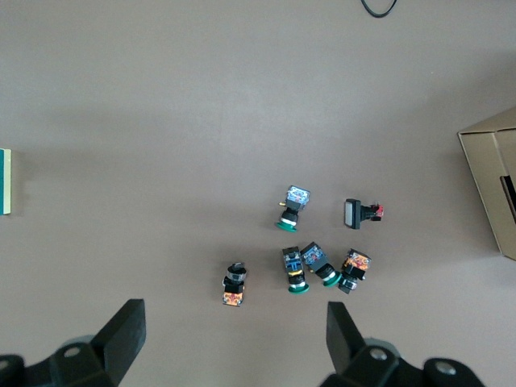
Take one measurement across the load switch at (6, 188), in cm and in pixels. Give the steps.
True span ~ 12.0 cm
Edges: (6, 149), (6, 214)
Span in pixels = 214 - 149 = 65 px
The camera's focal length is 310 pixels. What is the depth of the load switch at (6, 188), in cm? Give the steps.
Distance from the camera = focal length * true span / span in pixels = 310 * 12.0 / 65 = 57.2 cm
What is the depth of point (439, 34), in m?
0.528
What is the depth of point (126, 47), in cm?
53.9
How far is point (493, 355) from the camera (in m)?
0.597
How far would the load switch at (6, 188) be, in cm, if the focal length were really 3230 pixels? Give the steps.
Distance from the camera = focal length * true span / span in pixels = 3230 * 12.0 / 65 = 596.3 cm
